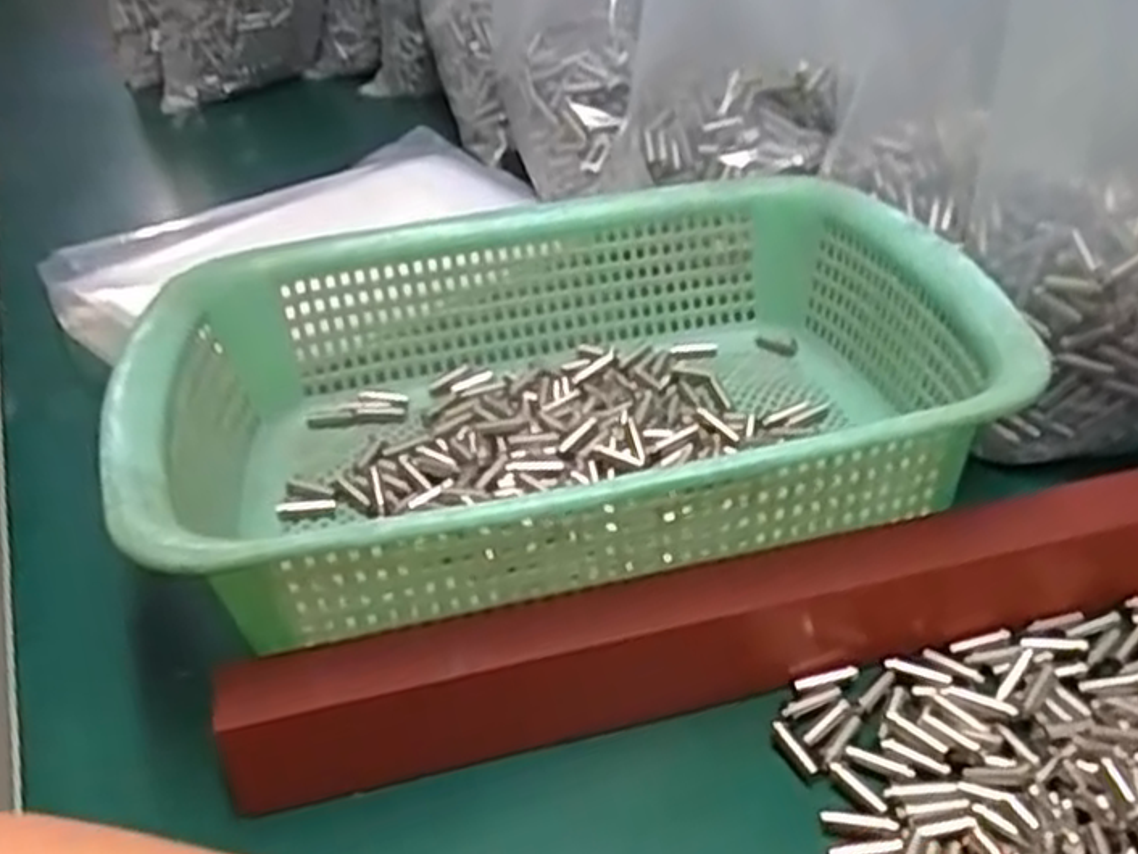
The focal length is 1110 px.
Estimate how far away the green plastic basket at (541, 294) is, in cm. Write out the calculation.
Endpoints: (101, 486), (1017, 306)
Real size ~ 35.7 cm
Size in the image = sqrt((1017 - 101)**2 + (486 - 306)**2) = 934 px
Distance from the camera = focal length * real size / size in the image = 1110 * 35.7 / 934 = 42.4 cm
